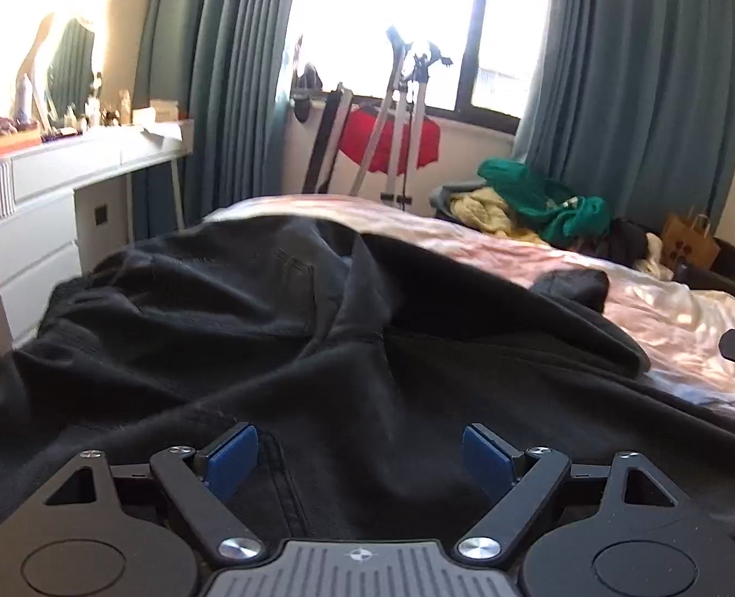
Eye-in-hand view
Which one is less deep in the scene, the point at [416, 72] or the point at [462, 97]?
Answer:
the point at [416, 72]
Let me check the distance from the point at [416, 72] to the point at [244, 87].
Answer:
0.91 meters
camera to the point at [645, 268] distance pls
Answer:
1.28 meters
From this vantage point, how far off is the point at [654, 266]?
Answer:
1.25 meters
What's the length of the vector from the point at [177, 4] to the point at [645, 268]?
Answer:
2.35 meters
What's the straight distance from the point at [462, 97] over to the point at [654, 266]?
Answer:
1.14 meters
